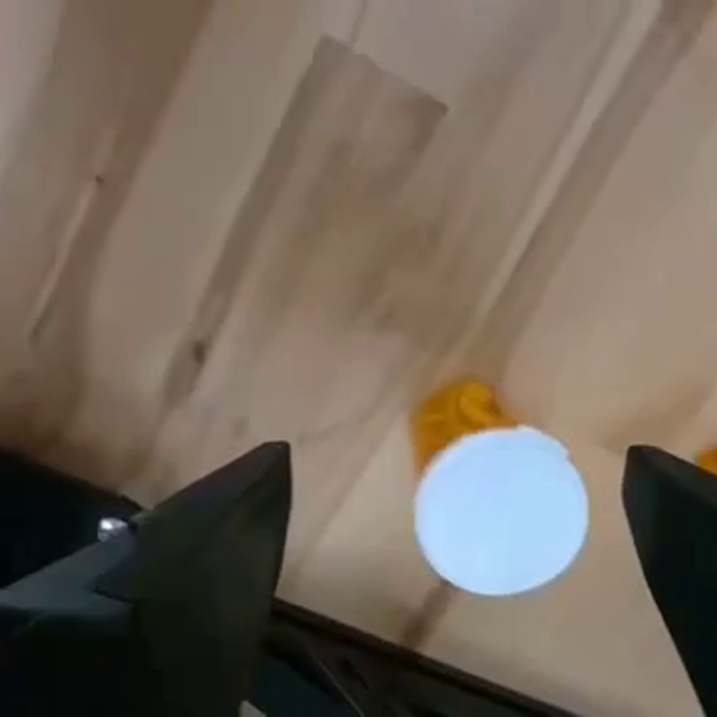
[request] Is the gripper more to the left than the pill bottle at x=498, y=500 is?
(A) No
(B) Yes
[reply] B
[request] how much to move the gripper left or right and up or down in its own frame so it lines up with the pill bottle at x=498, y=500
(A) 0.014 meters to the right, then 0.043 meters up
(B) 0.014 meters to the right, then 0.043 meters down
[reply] B
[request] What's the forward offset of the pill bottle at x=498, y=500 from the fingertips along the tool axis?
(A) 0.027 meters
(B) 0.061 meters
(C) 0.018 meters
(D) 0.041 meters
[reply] B
